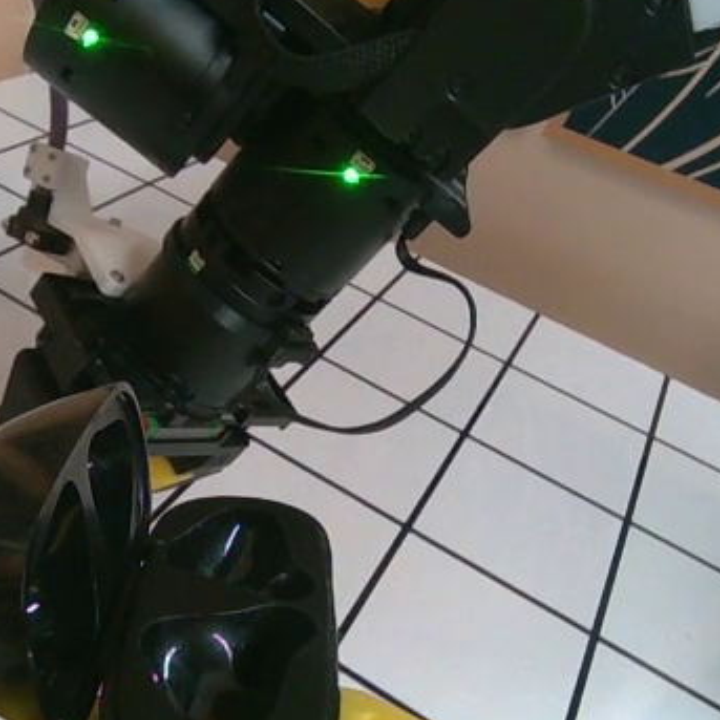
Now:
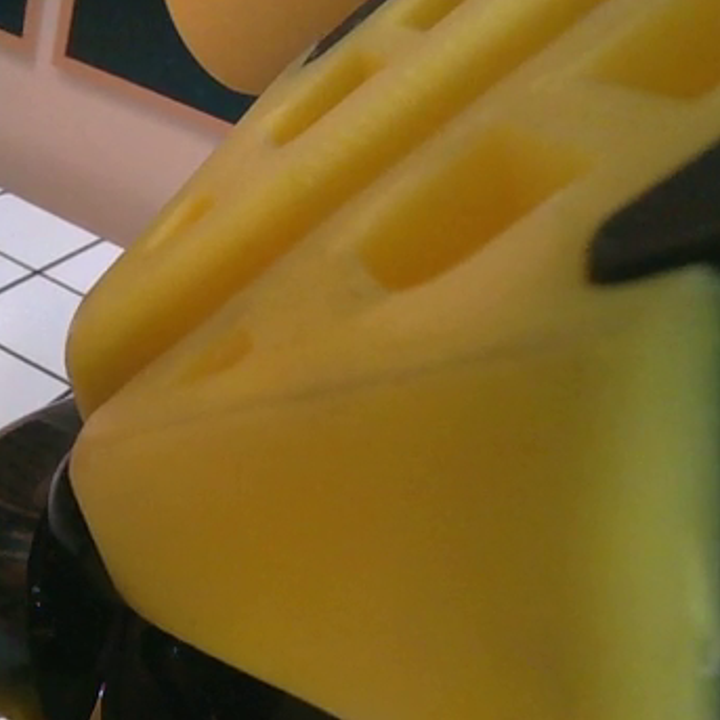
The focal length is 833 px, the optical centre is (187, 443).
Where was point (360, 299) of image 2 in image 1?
out of view
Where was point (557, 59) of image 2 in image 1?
out of view
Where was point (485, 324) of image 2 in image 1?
out of view
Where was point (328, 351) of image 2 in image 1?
out of view
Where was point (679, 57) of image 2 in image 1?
out of view
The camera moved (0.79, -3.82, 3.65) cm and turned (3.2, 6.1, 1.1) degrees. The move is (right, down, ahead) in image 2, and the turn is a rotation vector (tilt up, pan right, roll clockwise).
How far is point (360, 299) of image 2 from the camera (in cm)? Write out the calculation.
Same point in image 1: out of view, so can't triangulate
Depth: about 3.9 cm
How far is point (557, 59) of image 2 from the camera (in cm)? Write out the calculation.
Same point in image 1: out of view, so can't triangulate
Depth: about 4.3 cm
